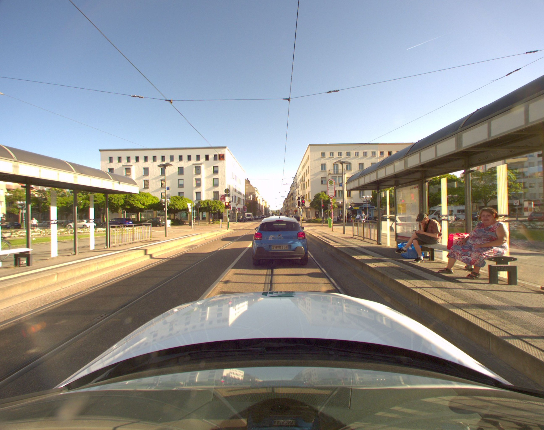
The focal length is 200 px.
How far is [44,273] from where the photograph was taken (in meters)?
4.59

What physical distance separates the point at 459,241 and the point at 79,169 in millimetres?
9884

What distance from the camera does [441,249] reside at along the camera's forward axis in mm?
4535

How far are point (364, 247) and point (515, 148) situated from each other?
4.50 metres

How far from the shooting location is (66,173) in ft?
18.4

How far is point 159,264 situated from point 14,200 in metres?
64.2

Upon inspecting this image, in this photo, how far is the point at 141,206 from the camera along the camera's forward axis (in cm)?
3662

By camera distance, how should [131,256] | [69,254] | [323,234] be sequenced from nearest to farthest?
[131,256] < [69,254] < [323,234]

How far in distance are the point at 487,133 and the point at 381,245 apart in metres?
5.75

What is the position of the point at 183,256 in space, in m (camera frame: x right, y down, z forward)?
(-3.65, 1.64, 8.01)

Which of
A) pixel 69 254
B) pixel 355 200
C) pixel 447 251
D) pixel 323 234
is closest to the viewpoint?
pixel 447 251

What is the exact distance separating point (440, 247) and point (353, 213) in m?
38.1

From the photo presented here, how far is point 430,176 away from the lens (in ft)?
18.1

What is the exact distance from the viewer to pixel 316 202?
38601mm

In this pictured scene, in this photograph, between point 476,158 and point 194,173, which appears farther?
point 194,173

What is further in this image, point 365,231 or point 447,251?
point 365,231

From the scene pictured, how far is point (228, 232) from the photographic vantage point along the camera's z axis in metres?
19.2

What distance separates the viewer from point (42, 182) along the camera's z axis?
6.18 meters

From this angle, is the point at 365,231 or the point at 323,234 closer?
the point at 365,231

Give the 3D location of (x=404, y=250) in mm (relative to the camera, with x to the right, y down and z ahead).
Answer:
(3373, 938, 5317)

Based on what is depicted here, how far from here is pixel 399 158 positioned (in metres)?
4.72

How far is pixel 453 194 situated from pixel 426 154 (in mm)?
43252

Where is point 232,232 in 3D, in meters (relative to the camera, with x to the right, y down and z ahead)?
(-4.15, 1.73, 19.41)
